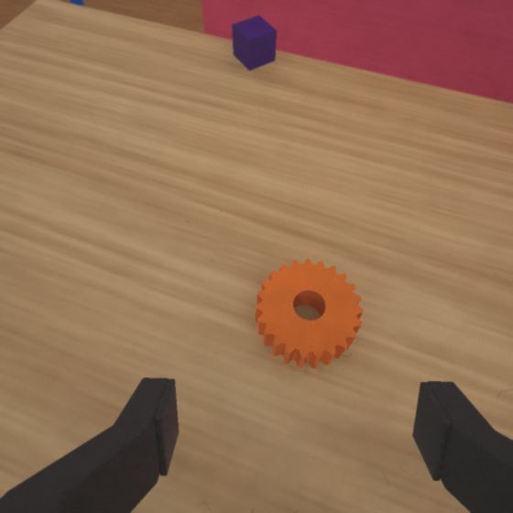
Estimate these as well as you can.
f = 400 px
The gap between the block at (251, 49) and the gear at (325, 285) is 16.8 cm.
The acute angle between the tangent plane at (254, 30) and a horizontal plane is 0 deg.
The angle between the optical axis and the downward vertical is 31 deg.
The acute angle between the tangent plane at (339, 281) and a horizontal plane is 0 deg.
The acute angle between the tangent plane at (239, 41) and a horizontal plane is 90 deg.
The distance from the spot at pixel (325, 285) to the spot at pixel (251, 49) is 18.4 cm.
